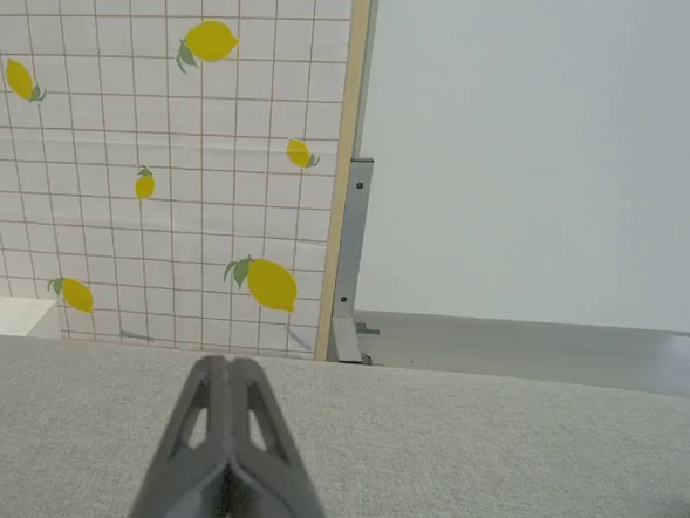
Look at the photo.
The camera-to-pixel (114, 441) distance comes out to 13 inches.
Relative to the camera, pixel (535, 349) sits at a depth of 49 inches.
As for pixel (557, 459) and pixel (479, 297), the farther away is pixel (479, 297).
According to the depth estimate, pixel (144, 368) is 16 inches from the camera.
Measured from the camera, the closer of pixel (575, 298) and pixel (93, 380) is pixel (93, 380).
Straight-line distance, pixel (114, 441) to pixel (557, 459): 11 inches.
